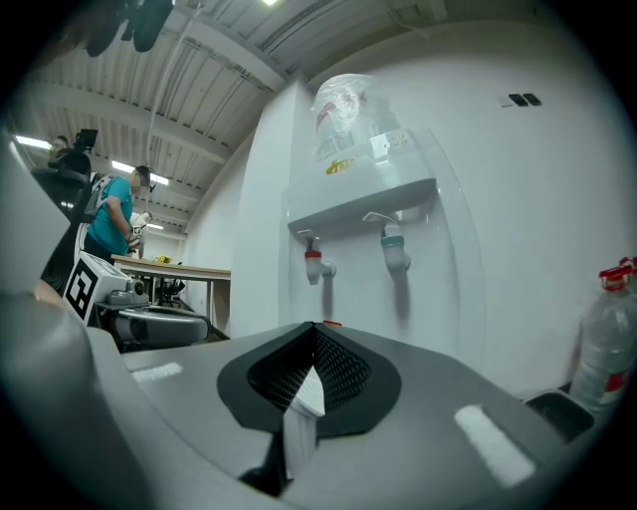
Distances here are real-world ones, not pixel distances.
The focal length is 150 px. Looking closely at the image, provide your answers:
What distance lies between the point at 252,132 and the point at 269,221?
180.9 centimetres

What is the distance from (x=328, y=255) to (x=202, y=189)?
4139 millimetres

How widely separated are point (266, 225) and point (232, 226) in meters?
1.104

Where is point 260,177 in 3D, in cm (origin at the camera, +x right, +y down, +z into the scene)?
(-34.2, -44.5, 81.3)

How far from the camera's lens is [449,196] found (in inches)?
5.28

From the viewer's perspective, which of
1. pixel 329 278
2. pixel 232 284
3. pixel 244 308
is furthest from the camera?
pixel 232 284

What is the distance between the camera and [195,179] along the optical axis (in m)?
2.558

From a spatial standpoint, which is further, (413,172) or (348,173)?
(348,173)

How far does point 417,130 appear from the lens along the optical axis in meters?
0.155

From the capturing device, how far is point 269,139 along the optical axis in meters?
0.870

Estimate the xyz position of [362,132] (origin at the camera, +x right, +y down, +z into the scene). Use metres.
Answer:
(0.097, -0.254, 0.263)

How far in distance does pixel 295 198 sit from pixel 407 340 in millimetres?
296

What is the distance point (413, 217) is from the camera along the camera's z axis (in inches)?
6.91

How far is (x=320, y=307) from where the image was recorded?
249 mm

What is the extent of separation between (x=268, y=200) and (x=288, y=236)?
0.516 m

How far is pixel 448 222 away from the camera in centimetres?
13.5

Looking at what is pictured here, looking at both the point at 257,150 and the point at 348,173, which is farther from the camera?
the point at 257,150

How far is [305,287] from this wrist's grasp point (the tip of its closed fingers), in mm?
168

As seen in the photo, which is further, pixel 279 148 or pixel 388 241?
pixel 279 148

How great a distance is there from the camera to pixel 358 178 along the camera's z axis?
0.662 feet

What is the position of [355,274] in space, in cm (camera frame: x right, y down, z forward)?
(5.9, 3.4, 22.3)

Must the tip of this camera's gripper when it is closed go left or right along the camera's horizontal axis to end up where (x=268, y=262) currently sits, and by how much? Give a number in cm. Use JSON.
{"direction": "left", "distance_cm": 20.3}

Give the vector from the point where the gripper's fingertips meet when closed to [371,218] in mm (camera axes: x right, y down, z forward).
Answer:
(69, -91, 56)

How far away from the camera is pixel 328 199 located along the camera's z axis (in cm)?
23.0

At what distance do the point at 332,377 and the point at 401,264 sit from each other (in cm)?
12.3

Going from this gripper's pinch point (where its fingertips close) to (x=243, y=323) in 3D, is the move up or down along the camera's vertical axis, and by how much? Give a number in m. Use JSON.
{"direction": "down", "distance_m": 0.316}

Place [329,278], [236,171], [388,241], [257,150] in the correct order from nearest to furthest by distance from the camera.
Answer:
[388,241] < [329,278] < [257,150] < [236,171]
